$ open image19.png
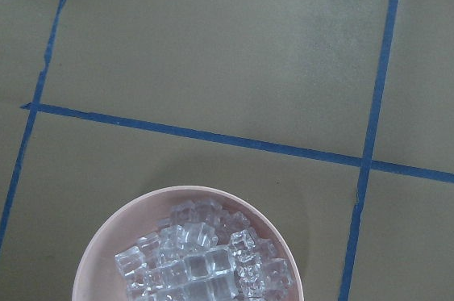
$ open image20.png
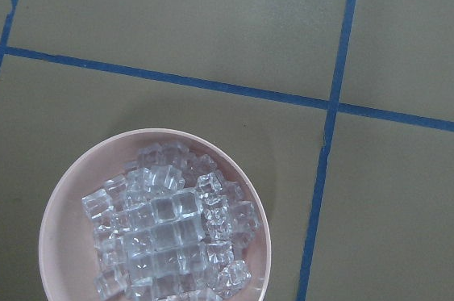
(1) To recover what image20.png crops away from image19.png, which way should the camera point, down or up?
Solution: up
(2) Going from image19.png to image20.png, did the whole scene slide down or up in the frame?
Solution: up
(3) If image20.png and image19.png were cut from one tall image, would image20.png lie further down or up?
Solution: down
